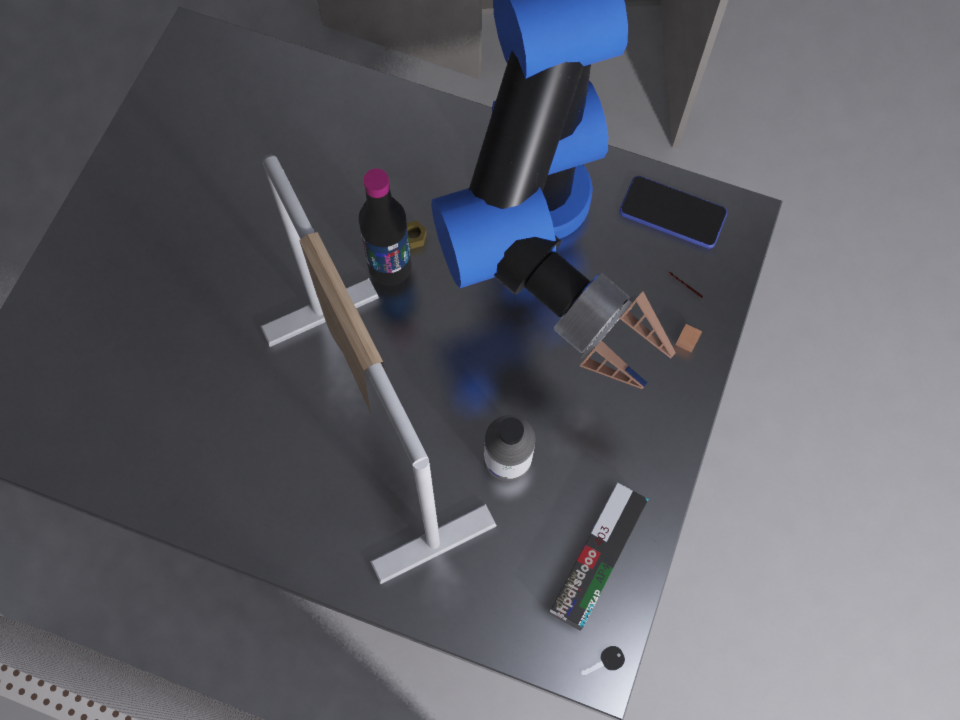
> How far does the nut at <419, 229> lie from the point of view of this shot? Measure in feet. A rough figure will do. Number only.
5
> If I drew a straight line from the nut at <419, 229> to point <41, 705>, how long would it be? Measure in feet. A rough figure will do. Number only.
3
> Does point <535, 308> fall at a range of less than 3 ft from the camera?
no
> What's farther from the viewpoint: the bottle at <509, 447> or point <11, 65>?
point <11, 65>
